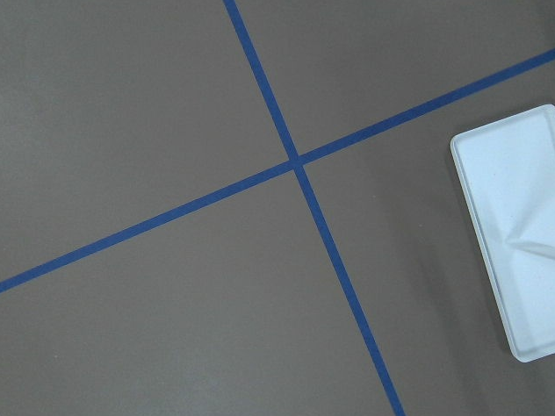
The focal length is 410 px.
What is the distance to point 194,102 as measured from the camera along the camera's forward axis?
0.404m

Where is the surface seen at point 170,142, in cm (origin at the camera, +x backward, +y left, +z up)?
(-40.8, 10.6, 6.5)

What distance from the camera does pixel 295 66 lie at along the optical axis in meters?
0.400

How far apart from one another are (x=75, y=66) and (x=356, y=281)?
1.157ft

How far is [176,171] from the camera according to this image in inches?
16.14

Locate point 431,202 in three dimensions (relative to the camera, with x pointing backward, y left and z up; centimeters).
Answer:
(-41.0, -15.4, 0.6)

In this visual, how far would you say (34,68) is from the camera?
403mm

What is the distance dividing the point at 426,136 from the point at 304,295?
201mm

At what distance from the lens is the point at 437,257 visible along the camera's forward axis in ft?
1.358

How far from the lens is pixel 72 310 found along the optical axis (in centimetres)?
42.3

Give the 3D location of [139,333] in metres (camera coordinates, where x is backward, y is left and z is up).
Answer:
(-0.424, 0.144, -0.130)

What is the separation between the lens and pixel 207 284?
419mm

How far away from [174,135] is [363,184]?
194 millimetres

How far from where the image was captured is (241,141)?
40.7cm

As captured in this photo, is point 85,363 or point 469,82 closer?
point 469,82

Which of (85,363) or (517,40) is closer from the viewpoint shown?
(517,40)

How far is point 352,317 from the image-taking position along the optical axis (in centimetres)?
42.0

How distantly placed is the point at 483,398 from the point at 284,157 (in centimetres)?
32.7

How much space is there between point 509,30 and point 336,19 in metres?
0.168

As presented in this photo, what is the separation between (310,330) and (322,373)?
0.158 feet
